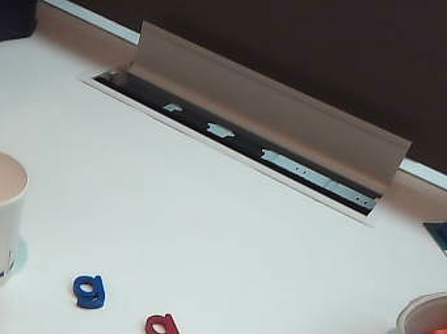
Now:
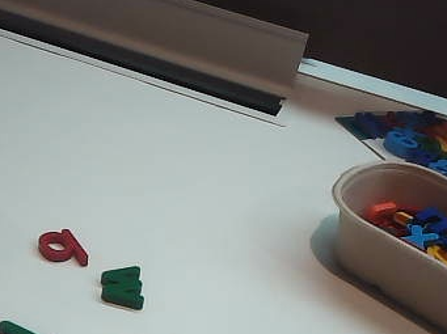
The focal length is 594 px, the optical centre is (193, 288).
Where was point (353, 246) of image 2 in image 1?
out of view
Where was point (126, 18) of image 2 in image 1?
[249, 103]
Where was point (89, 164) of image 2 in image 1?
[196, 250]
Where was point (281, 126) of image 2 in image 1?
[370, 227]
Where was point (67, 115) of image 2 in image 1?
[184, 199]
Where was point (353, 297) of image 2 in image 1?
out of view
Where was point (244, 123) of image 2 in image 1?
[337, 223]
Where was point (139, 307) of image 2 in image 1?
out of view
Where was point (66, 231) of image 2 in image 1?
[168, 315]
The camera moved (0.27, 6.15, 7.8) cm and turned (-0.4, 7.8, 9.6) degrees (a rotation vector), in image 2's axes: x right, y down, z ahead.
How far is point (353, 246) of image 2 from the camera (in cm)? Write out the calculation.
In image 1: out of view, so can't triangulate
Depth by eye ≈ 37.7 cm
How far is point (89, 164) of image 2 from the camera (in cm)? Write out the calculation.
In image 1: (196, 250)
Lens distortion: small
Corrected for the turn = (196, 250) rotated by (0.4, -7.8, -9.6) degrees = (108, 252)
Parallax in y = 252 - 164 = 88 px
Pixels from centre = 252 - 288 = -36 px
Depth = (focal length * move down - pixels from centre * move ahead) / parallax = (594 * 6.15 - (-36) * 7.8) / 88 = (3653.1 - (-280.8)) / 88 = 3933.9 / 88 = 44.7 cm
